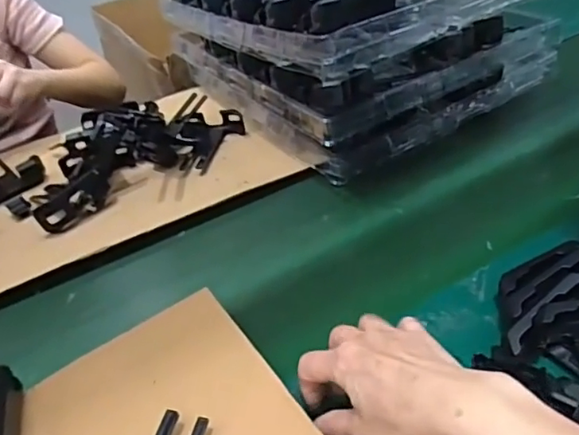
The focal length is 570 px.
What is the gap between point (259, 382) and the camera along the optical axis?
404 mm

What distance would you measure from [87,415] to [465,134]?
53.4 centimetres

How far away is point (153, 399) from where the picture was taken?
41.6 cm

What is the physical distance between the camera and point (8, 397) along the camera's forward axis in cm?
42.0

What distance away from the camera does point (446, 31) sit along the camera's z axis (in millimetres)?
655

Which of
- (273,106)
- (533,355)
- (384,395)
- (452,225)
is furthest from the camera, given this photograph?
(273,106)

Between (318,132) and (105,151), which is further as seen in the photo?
(105,151)

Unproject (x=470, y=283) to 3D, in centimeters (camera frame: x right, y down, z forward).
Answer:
(16.0, 5.8, 49.2)

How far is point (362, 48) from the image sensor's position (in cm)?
59.8

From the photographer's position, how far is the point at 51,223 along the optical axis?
2.184 feet

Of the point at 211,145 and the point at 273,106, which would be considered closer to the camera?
the point at 273,106

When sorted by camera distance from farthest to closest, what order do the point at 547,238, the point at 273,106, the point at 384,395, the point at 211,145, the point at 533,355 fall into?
1. the point at 211,145
2. the point at 273,106
3. the point at 547,238
4. the point at 533,355
5. the point at 384,395

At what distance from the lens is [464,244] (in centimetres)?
54.8

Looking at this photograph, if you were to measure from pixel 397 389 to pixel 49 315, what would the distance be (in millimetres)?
400

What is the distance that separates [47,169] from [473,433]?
0.687 meters

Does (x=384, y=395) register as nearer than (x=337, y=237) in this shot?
Yes

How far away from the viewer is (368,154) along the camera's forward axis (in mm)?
672

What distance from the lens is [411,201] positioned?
24.34 inches

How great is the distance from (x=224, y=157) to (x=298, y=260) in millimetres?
234

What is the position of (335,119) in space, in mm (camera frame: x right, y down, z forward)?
(51, -106, 622)

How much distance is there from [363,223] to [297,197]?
0.094 meters

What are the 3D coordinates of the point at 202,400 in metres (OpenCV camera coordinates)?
(-0.060, 0.128, 0.406)

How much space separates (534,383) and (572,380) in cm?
3.4
